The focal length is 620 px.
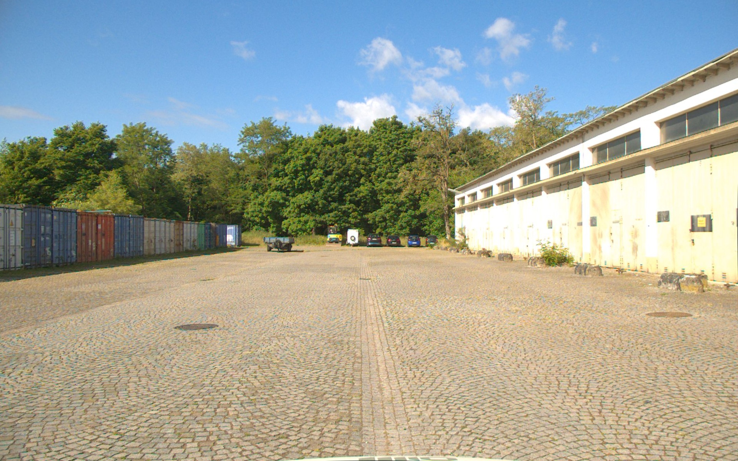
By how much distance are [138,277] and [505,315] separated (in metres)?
18.3

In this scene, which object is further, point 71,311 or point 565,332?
point 71,311

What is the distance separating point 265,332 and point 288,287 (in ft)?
30.8

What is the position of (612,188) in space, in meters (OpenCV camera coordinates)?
(9.28, -1.45, 24.30)

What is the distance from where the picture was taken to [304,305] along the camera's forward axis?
46.8 ft

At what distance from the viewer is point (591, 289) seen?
623 inches

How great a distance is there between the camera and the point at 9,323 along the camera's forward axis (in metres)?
11.9

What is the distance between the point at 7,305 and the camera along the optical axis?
1502 cm

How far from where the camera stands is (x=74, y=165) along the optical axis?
70165 mm

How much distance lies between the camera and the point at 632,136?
73.8 ft

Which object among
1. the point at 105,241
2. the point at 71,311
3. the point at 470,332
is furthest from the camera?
the point at 105,241

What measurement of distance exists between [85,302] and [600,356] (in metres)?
13.3

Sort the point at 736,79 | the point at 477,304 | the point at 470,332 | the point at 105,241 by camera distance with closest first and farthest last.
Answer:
the point at 470,332 → the point at 477,304 → the point at 736,79 → the point at 105,241

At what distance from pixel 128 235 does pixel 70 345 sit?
1210 inches

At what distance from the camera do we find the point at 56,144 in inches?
2813

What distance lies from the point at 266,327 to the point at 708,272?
43.6 feet

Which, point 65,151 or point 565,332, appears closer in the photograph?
point 565,332

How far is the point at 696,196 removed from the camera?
59.9 ft

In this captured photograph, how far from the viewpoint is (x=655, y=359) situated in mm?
7238

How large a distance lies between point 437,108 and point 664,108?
45704mm

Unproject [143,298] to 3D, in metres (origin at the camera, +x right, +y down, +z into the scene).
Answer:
(-6.44, 1.90, 17.22)

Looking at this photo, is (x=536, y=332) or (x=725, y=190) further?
(x=725, y=190)

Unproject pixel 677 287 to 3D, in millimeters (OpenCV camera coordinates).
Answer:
(7124, 1354, 14621)
